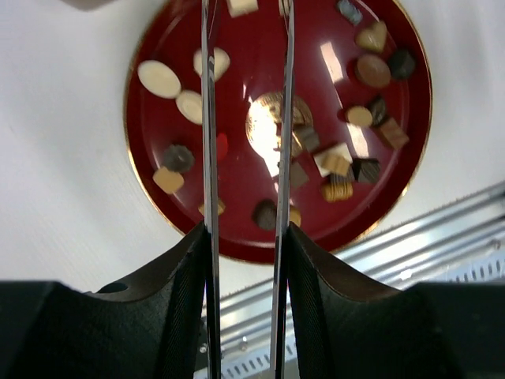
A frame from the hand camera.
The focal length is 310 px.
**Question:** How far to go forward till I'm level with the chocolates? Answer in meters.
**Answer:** around 0.195 m

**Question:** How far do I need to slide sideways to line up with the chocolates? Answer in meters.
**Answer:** right 0.118 m

